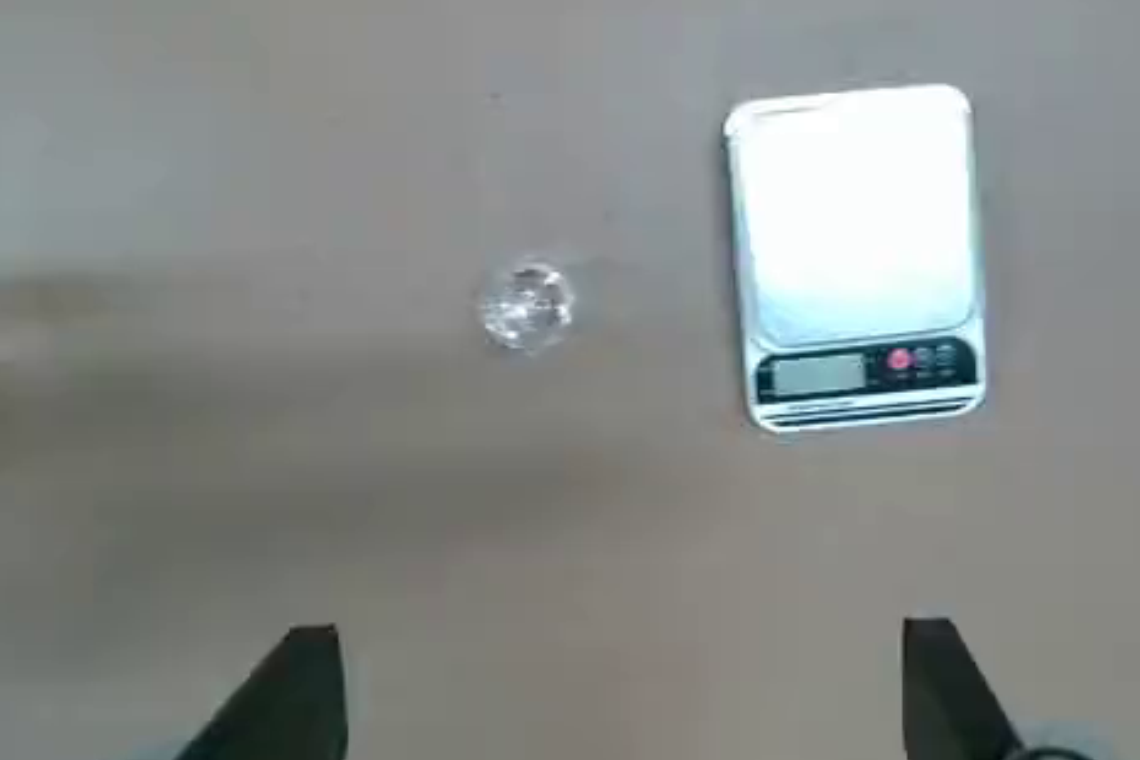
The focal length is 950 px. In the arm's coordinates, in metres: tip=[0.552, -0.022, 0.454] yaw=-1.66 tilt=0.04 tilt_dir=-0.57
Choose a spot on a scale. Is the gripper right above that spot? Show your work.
Scale: at (854, 185)
Where the gripper would land: (660, 324)
Offset right in the picture ≈ 0.115 m
Offset up in the picture ≈ 0.086 m
Picture right, in the arm's axes = (cos(yaw), sin(yaw)) = (cos(-1.66), sin(-1.66)) = (-0.089, -0.996)
Picture up, in the arm's axes = (-sin(yaw), cos(yaw)) = (0.996, -0.089)
Move = offset right × picture right + offset up × picture up = 0.115 × (-0.089, -0.996) + 0.086 × (0.996, -0.089) = (0.075, -0.122) m
Goal = tip + move = (0.552, -0.022) + (0.075, -0.122) = (0.627, -0.144) m
Distance to move = √(0.075² + (-0.122)²) = 0.143 m
Lined up (within 0.02 m)? 0.143 ≥ 0.02, so no
